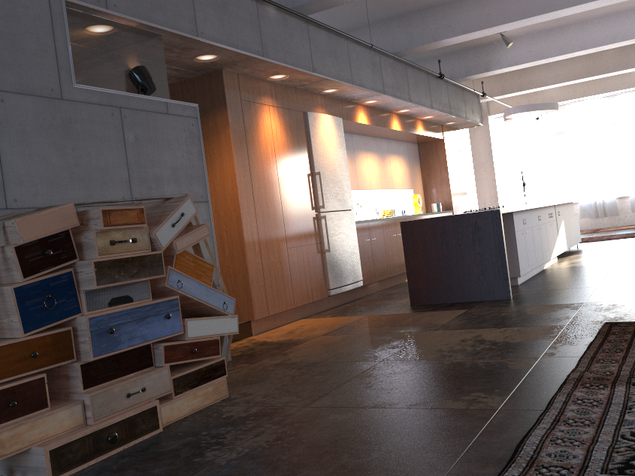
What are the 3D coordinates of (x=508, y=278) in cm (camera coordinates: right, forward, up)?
(202, 699, -43)

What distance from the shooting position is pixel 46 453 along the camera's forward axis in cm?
301

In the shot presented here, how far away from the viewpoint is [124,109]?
4.79 metres

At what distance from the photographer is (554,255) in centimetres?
1017

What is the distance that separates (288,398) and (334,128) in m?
5.23

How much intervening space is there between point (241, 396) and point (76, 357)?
3.82 ft

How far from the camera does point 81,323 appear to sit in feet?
11.1

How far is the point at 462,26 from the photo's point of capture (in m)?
9.35

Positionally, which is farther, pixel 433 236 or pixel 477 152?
pixel 477 152

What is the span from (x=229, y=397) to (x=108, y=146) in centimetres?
191

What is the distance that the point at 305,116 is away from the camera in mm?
8123

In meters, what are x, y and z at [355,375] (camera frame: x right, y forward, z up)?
(0.25, 4.37, -0.91)

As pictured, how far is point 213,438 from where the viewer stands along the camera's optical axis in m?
3.39

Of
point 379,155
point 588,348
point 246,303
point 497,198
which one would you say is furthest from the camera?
point 497,198

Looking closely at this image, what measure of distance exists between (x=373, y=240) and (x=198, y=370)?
5.68 metres

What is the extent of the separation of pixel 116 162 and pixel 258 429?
2247mm

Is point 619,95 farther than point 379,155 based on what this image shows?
Yes

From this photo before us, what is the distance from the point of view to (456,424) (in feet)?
10.1

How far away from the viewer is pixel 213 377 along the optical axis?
164 inches

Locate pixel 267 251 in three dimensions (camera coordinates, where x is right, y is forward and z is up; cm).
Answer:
(-53, 709, -15)

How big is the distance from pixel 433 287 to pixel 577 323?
2354mm

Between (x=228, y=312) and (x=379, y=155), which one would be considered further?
(x=379, y=155)

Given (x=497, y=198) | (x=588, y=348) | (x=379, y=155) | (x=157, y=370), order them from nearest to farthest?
(x=157, y=370) < (x=588, y=348) < (x=379, y=155) < (x=497, y=198)
